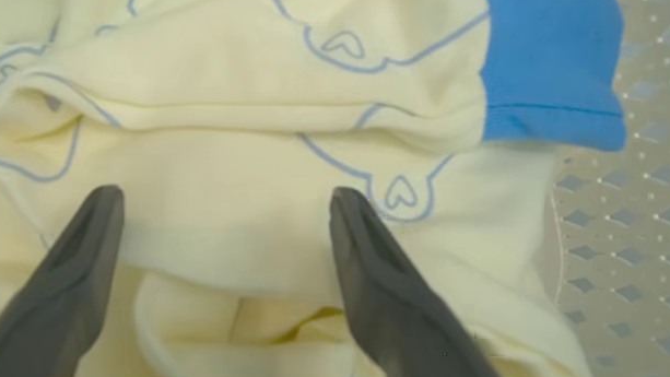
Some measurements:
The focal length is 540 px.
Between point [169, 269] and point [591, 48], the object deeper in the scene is point [591, 48].
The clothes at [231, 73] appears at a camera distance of 4.3 inches.
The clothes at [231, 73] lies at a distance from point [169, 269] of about 1.6 inches.
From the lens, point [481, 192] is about 5.2 inches away.
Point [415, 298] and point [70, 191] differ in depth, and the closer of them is point [415, 298].
